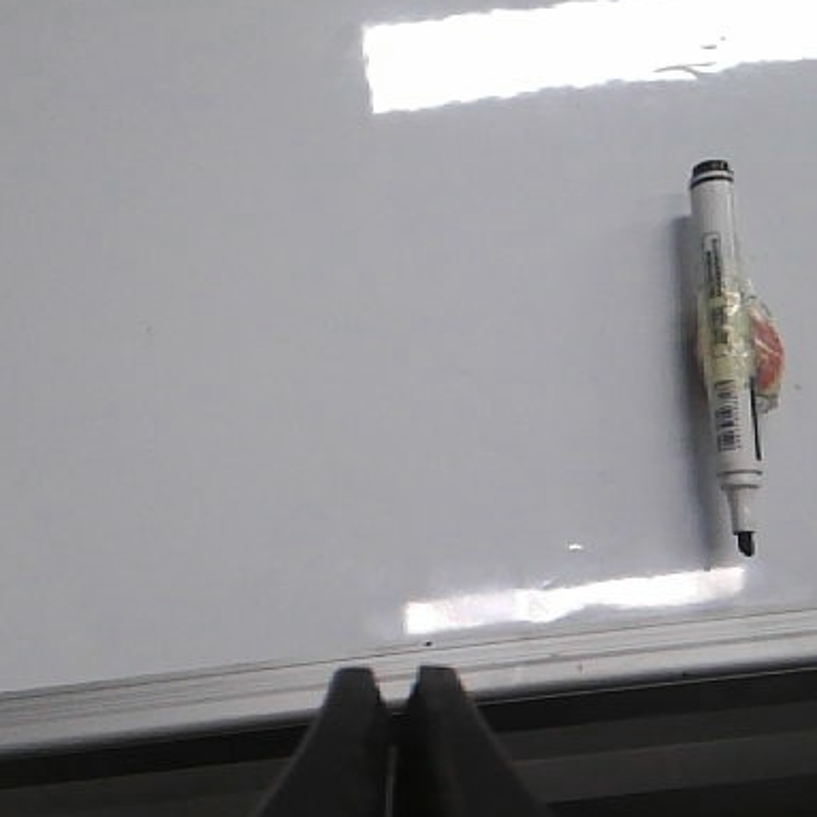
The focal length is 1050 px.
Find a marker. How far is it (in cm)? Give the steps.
Location: (726, 342)
Opposite edges: (717, 160), (738, 550)
Apparent size = √((738 − 717)² + (550 − 160)²) = 391 px
Actual size ≈ 13.4 cm
Distance = focal length × actual size ÷ apparent size = 1050 × 13.4 ÷ 391 = 36.0 cm
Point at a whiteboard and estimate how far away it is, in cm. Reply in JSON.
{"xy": [152, 346], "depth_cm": 36.2}
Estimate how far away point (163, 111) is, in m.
0.38
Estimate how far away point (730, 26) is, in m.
0.40
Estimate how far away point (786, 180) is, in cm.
38.5
